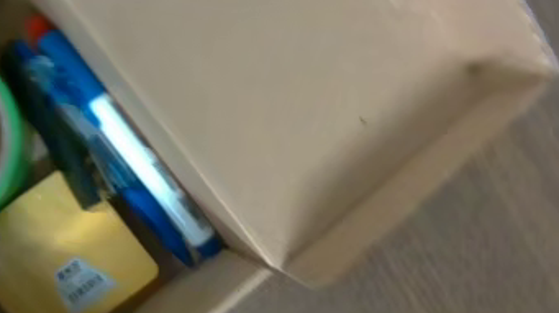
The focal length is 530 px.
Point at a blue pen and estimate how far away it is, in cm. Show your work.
Pixel: (86, 90)
Endpoints: (27, 21), (208, 256)
Size in pixels = √((208 - 27)² + (256 - 21)²) = 297 px
Actual size ≈ 15.4 cm
Distance = focal length × actual size / size in pixels = 530 × 15.4 / 297 = 27.5 cm
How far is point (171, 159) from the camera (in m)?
0.256
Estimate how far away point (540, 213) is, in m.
0.375
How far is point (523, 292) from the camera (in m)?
0.377
